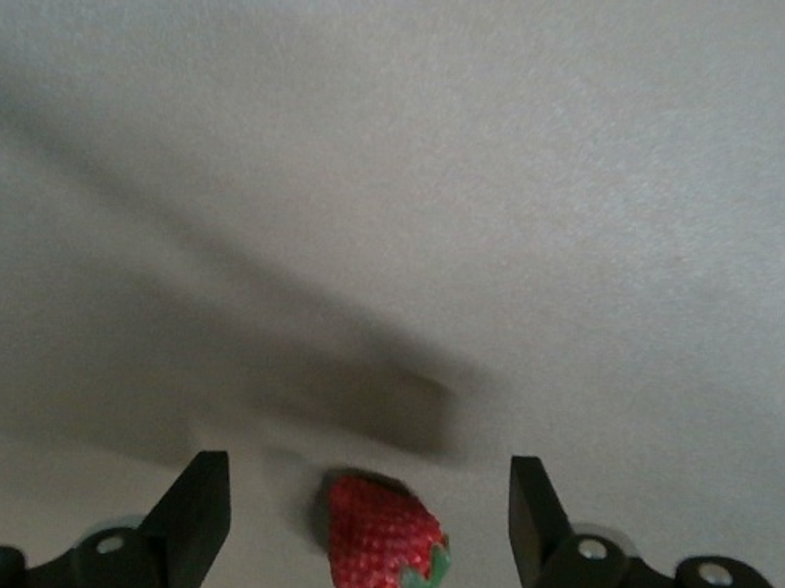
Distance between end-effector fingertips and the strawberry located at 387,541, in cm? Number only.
1.3
